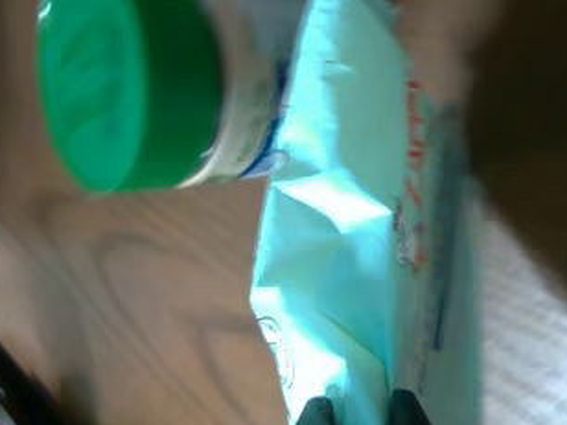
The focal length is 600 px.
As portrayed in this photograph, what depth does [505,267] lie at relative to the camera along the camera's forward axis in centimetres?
17.1

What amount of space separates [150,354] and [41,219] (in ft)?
0.519

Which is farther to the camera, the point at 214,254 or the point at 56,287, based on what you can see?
the point at 56,287

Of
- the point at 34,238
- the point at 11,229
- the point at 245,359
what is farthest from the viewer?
the point at 11,229

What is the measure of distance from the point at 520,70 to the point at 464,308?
74 mm

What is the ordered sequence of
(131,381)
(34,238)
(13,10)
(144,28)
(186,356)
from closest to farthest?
(144,28)
(186,356)
(131,381)
(13,10)
(34,238)

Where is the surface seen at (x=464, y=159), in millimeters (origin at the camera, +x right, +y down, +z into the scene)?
(55, -16, 177)

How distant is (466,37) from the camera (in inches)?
6.73

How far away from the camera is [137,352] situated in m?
0.367

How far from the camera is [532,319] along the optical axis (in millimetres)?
167

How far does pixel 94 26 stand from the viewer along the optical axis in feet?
0.544

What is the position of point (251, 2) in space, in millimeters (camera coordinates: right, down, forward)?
(-9, -60, 174)

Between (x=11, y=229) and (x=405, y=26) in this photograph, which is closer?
(x=405, y=26)

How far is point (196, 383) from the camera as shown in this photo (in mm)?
322

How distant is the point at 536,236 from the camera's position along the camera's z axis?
162 millimetres

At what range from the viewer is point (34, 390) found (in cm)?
52.6

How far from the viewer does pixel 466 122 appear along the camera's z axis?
6.88 inches

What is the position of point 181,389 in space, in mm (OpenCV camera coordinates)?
(-55, 97, 334)

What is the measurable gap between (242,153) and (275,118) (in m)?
0.014

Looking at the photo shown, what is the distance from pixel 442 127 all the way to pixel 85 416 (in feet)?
1.225

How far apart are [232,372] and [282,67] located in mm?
169

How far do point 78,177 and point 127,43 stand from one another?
49 mm

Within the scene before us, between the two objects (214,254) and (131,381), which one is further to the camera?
(131,381)
